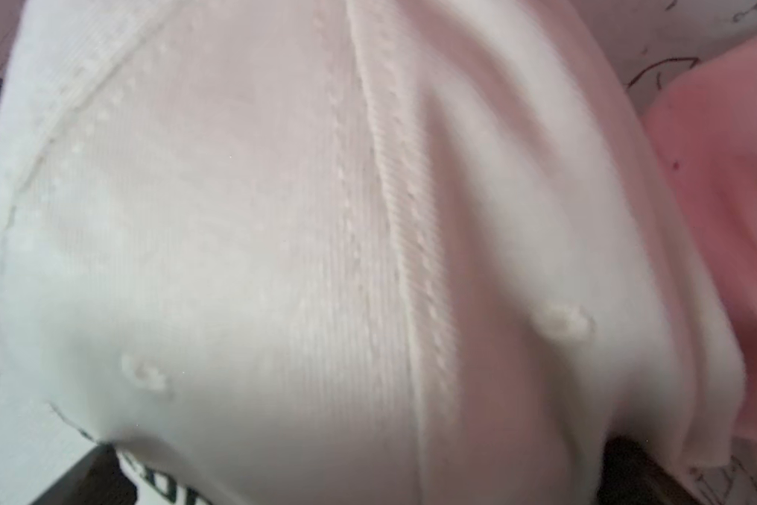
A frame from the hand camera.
[INFO] the cap at (x=350, y=279) camera distance: 6.6 cm.
[INFO] the cap at (x=350, y=279) in-plane TCP correction: 0.2 cm left, then 4.9 cm up.
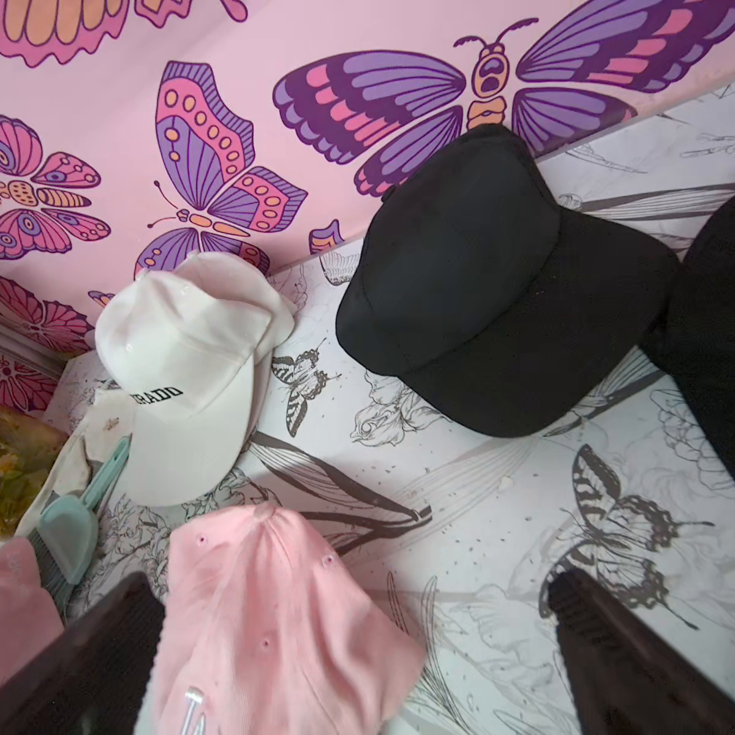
[INFO] the pink cap at (x=283, y=654) camera distance: 22.1 cm.
[INFO] the pink cap at (x=283, y=654) in-plane TCP correction: 3.8 cm left, then 14.2 cm down.
